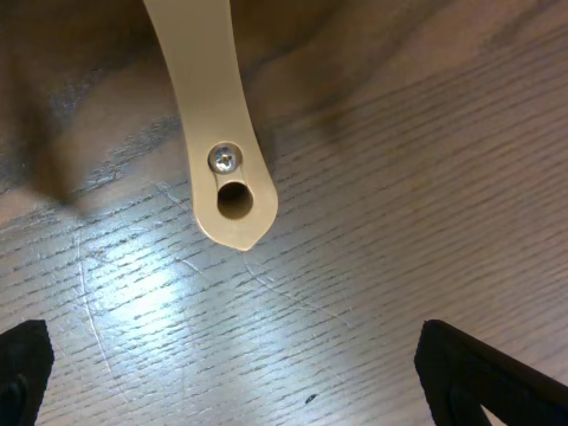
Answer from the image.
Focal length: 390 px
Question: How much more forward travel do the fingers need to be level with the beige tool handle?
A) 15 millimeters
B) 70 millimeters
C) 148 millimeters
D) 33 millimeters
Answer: D

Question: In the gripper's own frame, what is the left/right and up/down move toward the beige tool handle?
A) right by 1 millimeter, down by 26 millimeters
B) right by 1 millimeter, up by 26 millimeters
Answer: B

